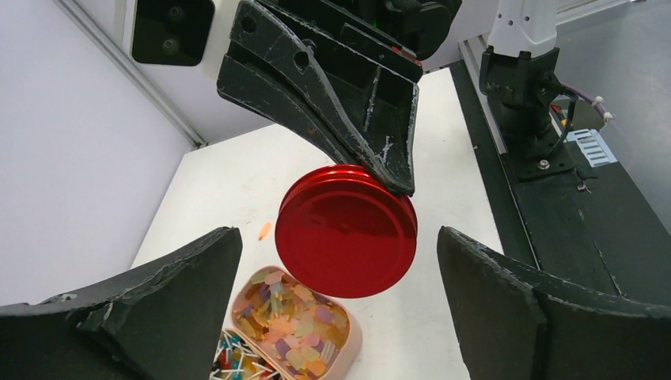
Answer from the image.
<question>What's the horizontal offset of the red lid from the tool tip in this view? (Unit: mm) Tell me briefly.</question>
<answer>Measured left/right from the fingertips, the red lid sits 4 millimetres right.</answer>
